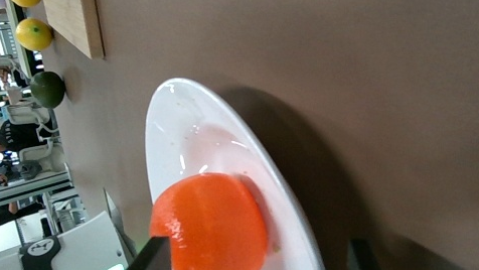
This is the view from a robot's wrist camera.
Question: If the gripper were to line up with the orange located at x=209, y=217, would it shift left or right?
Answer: Left.

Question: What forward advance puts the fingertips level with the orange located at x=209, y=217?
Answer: About 43 millimeters.

